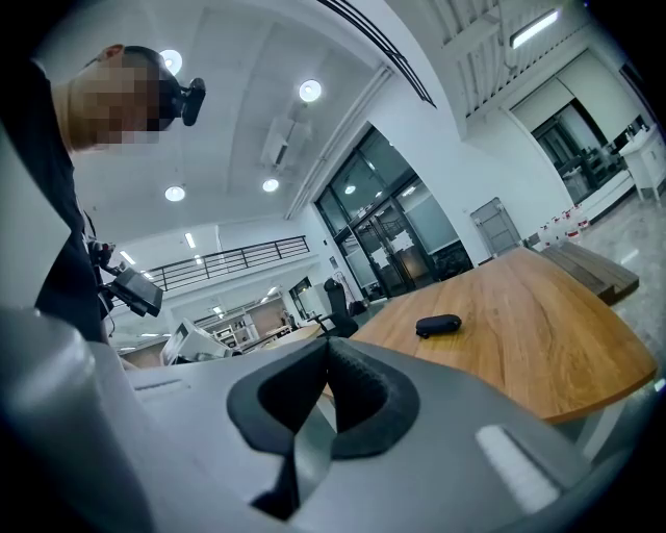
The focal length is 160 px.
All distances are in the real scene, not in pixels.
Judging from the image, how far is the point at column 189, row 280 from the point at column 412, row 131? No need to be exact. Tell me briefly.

Straight line: 635 centimeters.

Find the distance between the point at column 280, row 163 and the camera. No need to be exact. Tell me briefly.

385 centimeters or so.

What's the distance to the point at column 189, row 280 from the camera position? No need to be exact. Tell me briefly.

That's 333 centimeters.

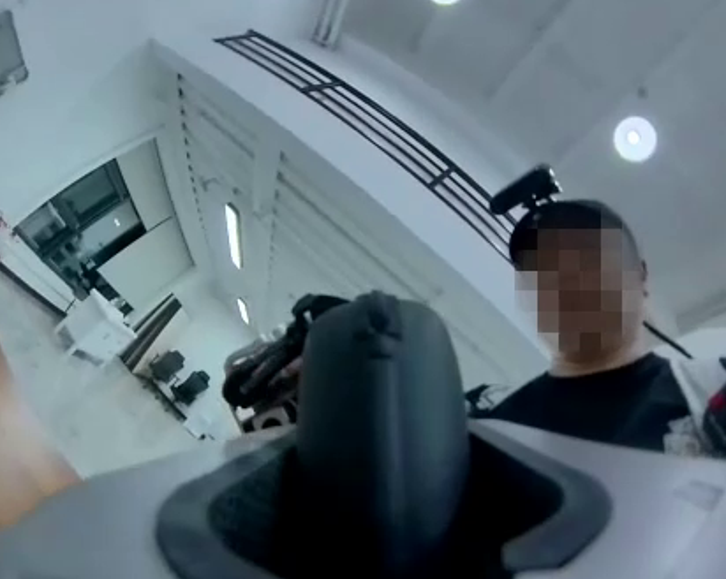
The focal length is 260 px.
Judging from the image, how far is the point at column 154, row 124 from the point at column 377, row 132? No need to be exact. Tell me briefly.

Straight line: 264 centimeters.

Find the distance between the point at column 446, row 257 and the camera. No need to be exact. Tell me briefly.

159 centimeters or so.

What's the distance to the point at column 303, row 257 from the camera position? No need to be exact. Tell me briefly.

That's 277 centimeters.

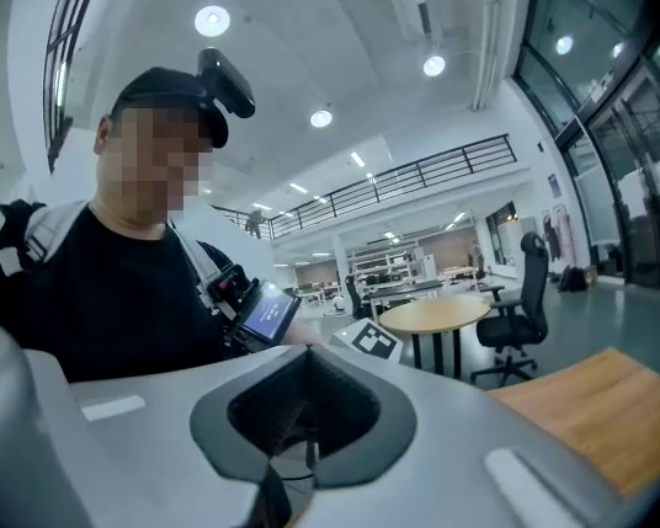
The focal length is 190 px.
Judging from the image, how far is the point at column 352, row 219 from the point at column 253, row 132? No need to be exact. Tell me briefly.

Straight line: 310 centimeters.

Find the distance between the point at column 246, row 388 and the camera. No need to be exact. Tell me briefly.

6 centimeters or so.

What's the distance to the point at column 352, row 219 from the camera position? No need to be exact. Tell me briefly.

That's 448 centimeters.

